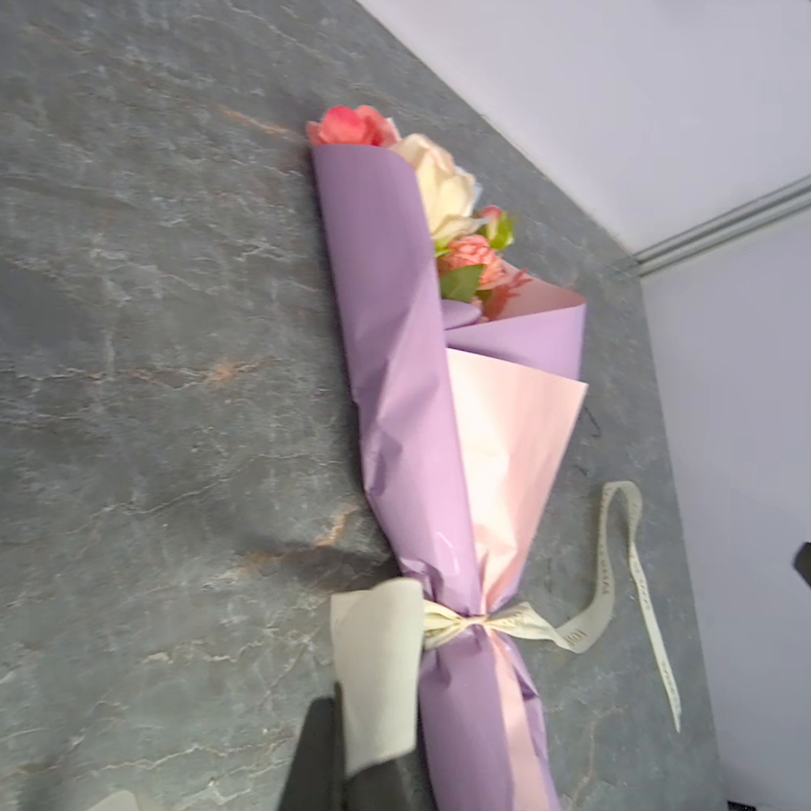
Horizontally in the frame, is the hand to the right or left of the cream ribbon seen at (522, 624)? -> left
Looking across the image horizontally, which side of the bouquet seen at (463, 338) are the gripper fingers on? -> left
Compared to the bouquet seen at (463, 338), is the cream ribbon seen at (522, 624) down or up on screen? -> down
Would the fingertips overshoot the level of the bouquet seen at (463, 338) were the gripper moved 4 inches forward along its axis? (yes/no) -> no
